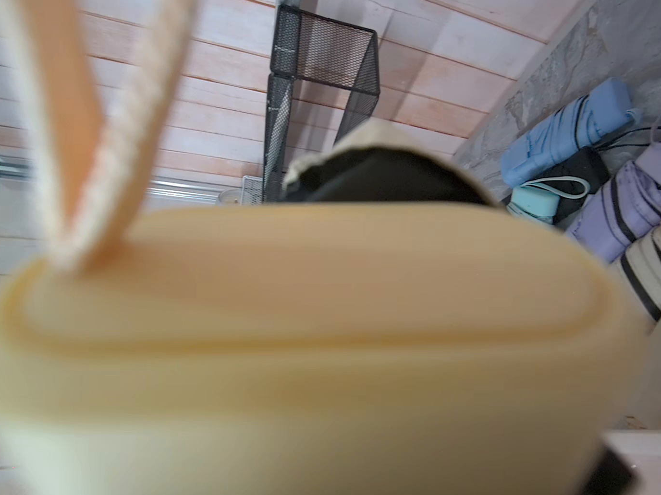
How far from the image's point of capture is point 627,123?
1.067ft

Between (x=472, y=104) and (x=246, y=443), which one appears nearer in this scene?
(x=246, y=443)

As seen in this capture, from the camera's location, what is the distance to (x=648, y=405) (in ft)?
0.853

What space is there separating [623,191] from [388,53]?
381 mm

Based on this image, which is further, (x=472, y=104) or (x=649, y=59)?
(x=472, y=104)

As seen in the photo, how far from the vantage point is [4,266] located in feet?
2.238

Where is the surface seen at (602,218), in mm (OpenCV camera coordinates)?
(286, -29, 322)

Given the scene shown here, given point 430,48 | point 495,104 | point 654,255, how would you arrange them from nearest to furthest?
point 654,255 < point 430,48 < point 495,104

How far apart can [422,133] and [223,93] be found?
1.294ft

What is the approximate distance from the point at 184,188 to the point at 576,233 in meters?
0.768

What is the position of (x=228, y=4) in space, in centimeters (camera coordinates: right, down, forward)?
(-14.2, -31.9, 45.7)

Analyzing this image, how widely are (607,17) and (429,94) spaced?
0.859 feet

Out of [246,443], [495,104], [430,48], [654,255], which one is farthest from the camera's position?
[495,104]

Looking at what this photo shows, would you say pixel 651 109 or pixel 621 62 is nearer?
pixel 651 109

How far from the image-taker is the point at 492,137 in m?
0.569

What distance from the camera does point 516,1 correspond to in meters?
0.428

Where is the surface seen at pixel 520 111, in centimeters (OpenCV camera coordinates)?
(30.8, -20.5, 50.3)

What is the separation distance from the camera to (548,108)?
0.447 metres

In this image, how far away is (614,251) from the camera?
0.314 meters

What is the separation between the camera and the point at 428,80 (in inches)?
21.94

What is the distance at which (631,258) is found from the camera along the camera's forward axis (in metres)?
0.292

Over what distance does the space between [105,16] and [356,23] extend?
367 mm

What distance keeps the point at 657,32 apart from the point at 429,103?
12.91 inches
